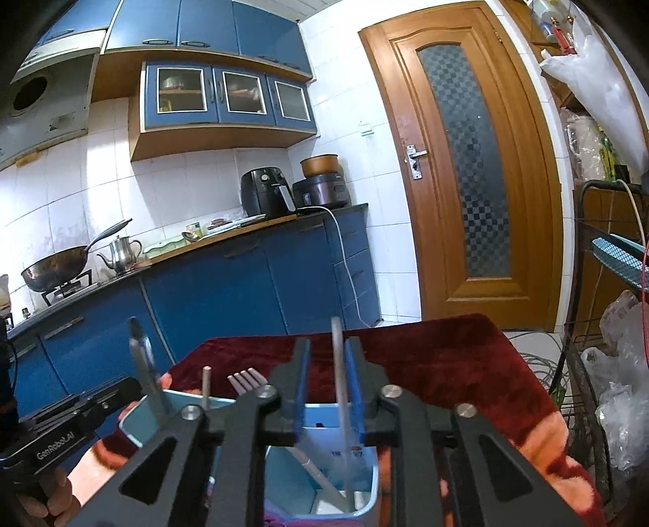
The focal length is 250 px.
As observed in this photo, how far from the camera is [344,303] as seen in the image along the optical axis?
51.66 inches

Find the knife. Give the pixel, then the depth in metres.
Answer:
[142, 365], 0.163 metres

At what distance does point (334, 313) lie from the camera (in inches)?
49.20

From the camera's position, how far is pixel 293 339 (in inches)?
17.22

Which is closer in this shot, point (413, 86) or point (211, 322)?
point (211, 322)

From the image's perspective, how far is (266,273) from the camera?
0.92 m

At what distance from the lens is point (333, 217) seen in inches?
45.87

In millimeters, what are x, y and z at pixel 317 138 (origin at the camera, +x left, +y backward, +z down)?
(50, -1454, -948)

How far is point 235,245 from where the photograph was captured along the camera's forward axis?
0.81 metres

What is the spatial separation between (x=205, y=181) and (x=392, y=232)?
43.67 inches

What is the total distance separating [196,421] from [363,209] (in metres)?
1.49

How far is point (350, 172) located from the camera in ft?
4.67

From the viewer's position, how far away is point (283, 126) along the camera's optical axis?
3.918 feet

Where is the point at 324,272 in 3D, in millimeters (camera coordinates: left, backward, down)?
(3, -1187, -42)

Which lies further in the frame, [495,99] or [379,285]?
[379,285]

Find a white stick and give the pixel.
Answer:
[339,365]

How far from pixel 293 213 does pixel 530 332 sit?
1.45 m

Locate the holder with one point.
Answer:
(367,495)

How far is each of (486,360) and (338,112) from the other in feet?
5.10
